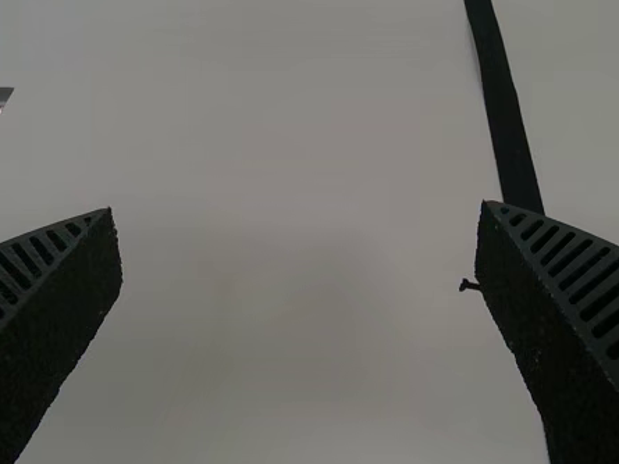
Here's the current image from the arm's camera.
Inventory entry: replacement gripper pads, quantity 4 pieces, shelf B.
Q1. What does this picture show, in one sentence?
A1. It shows a gripper's two dark fingers open above a mostly bare, light-coloured surface with a black strip on the right.

Q2. How much distance separates the camera from point 60,134? Round it.
A2. The depth is 15 in.

Q3. distance from camera to point 187,331? Round it.
A3. It's about 12 in away.

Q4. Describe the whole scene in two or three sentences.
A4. Two dark gripper fingers with slotted edges reach in from the left and right sides over a plain, pale surface. A black strip runs down from the top on the right side toward the right finger, and a small dark piece sticks out beside that finger. The area between the fingers is empty.

Q5. Estimate the distance between the camera and the black strip @ 498,88. Round it.
A5. It's 16 in away.

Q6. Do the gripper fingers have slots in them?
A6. Yes, they do.

Q7. How long would a straight line from point 438,295 to the black strip @ 498,88 be? Round it.
A7. Straight line: 7 in.

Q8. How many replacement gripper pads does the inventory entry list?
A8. The entry lists 4 pieces.

